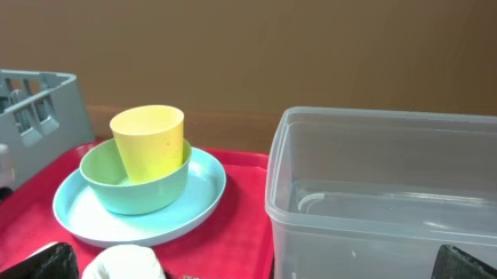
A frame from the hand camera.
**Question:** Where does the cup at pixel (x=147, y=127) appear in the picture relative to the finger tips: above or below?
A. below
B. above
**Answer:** B.

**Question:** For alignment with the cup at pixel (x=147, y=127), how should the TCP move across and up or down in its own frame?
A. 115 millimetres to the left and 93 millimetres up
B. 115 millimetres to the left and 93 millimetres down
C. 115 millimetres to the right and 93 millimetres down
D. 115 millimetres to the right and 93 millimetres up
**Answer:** B.

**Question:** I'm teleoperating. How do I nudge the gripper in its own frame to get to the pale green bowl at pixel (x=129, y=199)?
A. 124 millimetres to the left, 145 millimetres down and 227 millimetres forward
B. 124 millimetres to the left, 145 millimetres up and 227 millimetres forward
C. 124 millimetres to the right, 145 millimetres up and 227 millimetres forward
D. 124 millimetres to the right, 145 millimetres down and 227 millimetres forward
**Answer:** A.

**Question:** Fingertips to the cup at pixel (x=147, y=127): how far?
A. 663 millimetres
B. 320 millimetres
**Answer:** B.

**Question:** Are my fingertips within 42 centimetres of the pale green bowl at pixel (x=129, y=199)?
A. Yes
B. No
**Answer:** A.

